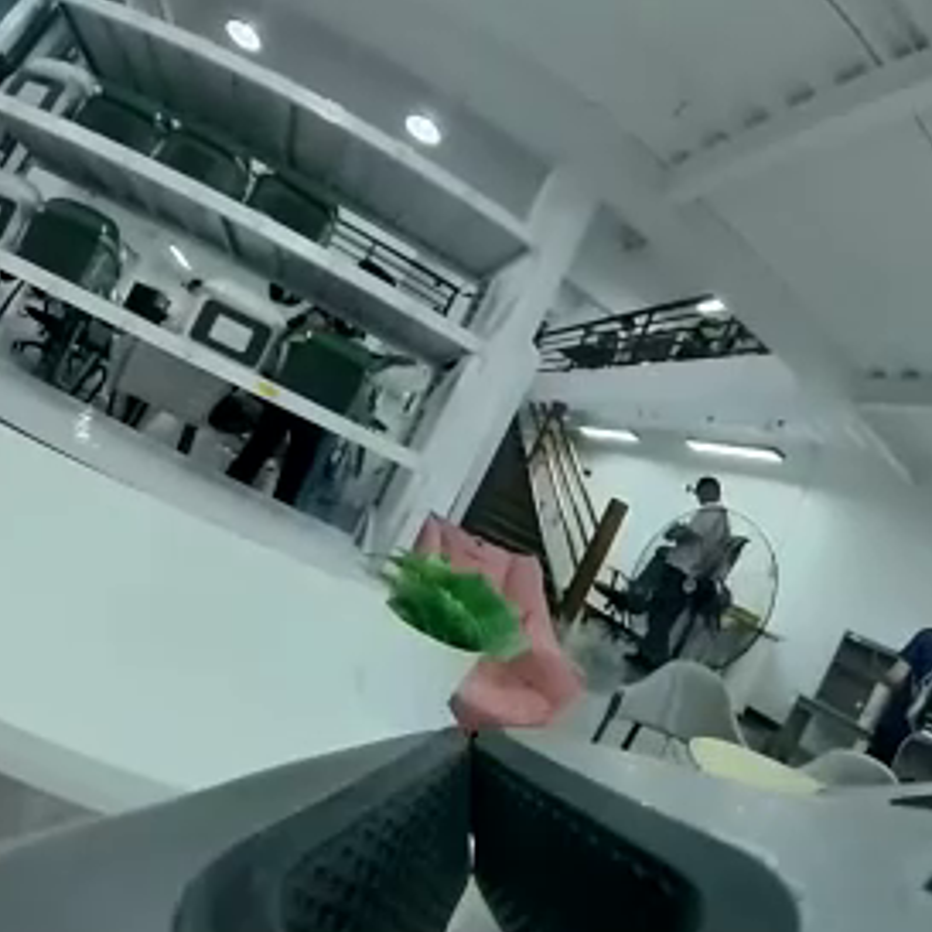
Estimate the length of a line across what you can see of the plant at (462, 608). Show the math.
Physical span: about 13.6 cm
Edges: (388, 579), (521, 632)
Span in the image = sqrt((521 - 388)^2 + (632 - 579)^2) = 143 px
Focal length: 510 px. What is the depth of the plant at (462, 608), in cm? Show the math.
Distance = focal length * physical span / span in the image = 510 * 13.6 / 143 = 48.5 cm
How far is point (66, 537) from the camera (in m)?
0.466
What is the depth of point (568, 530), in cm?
525.0
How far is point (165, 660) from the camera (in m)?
0.369
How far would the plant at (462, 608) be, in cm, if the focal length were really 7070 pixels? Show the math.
Distance = focal length * physical span / span in the image = 7070 * 13.6 / 143 = 672.4 cm
